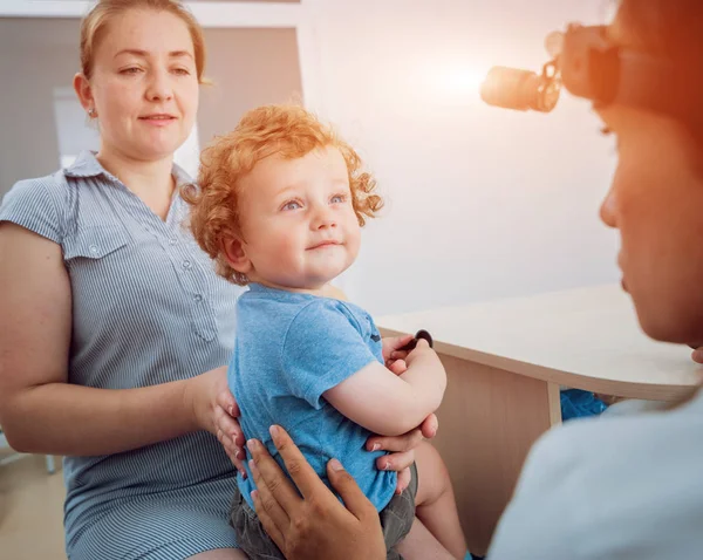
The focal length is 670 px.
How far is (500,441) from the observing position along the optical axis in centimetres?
82

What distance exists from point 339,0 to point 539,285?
916mm

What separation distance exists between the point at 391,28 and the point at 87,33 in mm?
1049

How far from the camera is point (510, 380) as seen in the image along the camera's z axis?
2.53 ft

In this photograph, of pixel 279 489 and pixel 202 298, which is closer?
pixel 279 489

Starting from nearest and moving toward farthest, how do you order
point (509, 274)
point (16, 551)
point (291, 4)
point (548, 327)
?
point (548, 327) < point (16, 551) < point (291, 4) < point (509, 274)

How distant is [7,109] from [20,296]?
830 millimetres

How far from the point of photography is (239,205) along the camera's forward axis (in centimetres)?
60

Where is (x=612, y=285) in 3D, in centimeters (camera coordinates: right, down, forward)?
(47, 1, 121)

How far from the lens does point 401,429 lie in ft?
1.80

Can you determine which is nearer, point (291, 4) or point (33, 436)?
point (33, 436)

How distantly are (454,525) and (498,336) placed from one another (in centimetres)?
23

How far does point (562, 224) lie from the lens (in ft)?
5.86

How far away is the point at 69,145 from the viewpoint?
138 cm

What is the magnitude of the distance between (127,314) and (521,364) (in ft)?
1.40

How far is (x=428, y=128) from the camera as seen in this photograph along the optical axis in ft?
5.73

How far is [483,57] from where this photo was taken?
5.37 feet

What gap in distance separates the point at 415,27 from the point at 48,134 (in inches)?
35.9

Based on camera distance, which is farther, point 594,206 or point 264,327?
point 594,206

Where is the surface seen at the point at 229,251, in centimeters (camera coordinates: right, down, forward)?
(-12, -3, 63)

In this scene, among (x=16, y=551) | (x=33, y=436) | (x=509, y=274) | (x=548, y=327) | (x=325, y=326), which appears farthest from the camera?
(x=509, y=274)

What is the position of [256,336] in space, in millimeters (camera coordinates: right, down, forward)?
(-80, 48, 559)

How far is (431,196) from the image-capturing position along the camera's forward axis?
5.82ft
